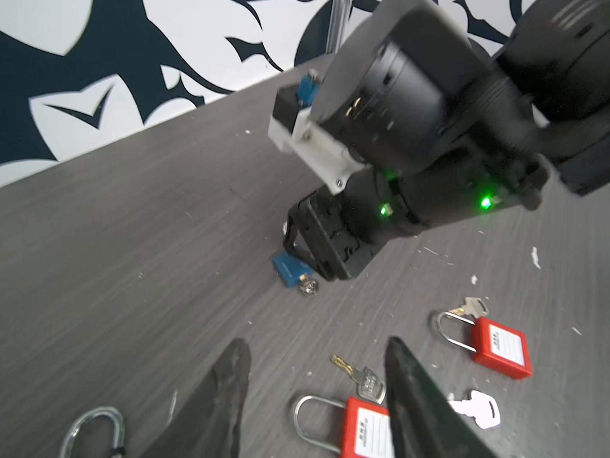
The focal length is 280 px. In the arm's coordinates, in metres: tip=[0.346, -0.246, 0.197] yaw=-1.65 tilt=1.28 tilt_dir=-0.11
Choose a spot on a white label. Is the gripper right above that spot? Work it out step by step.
White label: at (506, 343)
Spot straight below the gripper: (287, 445)
Offset right in the picture ≈ 0.211 m
Offset up in the picture ≈ 0.071 m
Picture right, in the arm's axes = (cos(yaw), sin(yaw)) = (cos(-1.65), sin(-1.65)) = (-0.079, -0.997)
Picture up, in the arm's axes = (-sin(yaw), cos(yaw)) = (0.997, -0.079)
Move = offset right · picture right + offset up · picture up = 0.211 · (-0.079, -0.997) + 0.071 · (0.997, -0.079) = (0.054, -0.216) m
Goal = tip + move = (0.346, -0.246) + (0.054, -0.216) = (0.400, -0.462) m
Distance to move = √(0.054² + (-0.216)²) = 0.223 m
Lined up (within 0.02 m)? 0.223 ≥ 0.02, so no
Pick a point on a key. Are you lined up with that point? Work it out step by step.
Key: at (369, 383)
Spot straight below the gripper: (287, 445)
Offset right in the picture ≈ 0.072 m
Offset up in the picture ≈ 0.041 m
Picture right, in the arm's axes = (cos(yaw), sin(yaw)) = (cos(-1.65), sin(-1.65)) = (-0.079, -0.997)
Picture up, in the arm's axes = (-sin(yaw), cos(yaw)) = (0.997, -0.079)
Move = offset right · picture right + offset up · picture up = 0.072 · (-0.079, -0.997) + 0.041 · (0.997, -0.079) = (0.035, -0.075) m
Goal = tip + move = (0.346, -0.246) + (0.035, -0.075) = (0.381, -0.321) m
Distance to move = √(0.035² + (-0.075)²) = 0.083 m
Lined up (within 0.02 m)? 0.083 ≥ 0.02, so no
